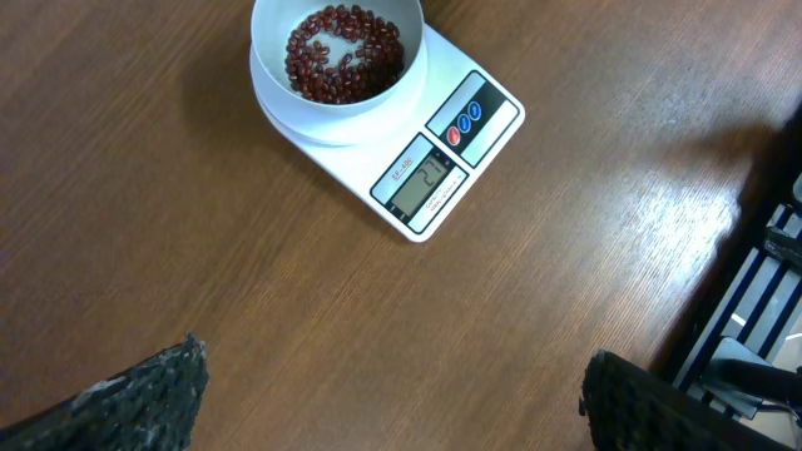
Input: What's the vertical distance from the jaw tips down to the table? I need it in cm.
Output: The drop is 25.1 cm.
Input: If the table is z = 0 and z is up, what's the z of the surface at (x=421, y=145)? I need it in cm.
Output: Its height is 2.1 cm.
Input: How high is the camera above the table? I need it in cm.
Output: It's 34.9 cm up.
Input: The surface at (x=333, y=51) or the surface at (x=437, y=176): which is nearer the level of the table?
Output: It's the surface at (x=437, y=176).
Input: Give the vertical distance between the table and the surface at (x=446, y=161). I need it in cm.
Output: It's 1.8 cm up.
